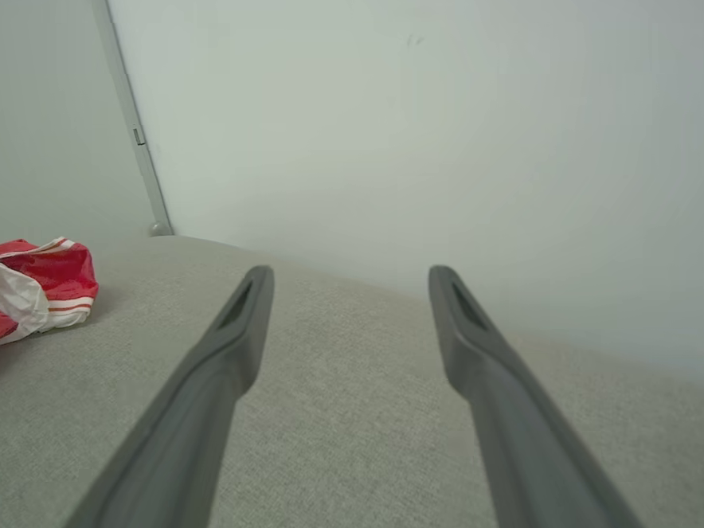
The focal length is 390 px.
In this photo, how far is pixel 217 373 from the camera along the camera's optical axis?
2.95 inches

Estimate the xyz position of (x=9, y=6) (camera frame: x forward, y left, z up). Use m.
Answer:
(0.606, 0.582, 0.437)

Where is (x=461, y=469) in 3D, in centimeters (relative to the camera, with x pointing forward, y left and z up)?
(23.0, -6.4, -12.0)

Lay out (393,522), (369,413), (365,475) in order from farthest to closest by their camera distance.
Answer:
(369,413), (365,475), (393,522)

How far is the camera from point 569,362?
0.322 meters

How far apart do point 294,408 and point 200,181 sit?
66.9cm

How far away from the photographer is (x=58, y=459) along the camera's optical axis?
24.3 centimetres

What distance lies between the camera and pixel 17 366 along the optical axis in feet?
1.066

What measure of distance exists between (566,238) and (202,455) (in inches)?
19.22

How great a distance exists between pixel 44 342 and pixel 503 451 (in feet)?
1.401

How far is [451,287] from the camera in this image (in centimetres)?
9.4

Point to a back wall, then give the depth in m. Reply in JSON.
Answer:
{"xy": [474, 131], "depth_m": 0.466}

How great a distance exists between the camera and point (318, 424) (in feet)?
0.856

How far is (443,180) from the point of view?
0.514 m

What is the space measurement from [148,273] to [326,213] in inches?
11.47

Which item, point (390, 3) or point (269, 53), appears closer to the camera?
point (390, 3)

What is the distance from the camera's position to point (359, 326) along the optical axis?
1.195 feet

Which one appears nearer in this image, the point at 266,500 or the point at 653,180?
the point at 266,500
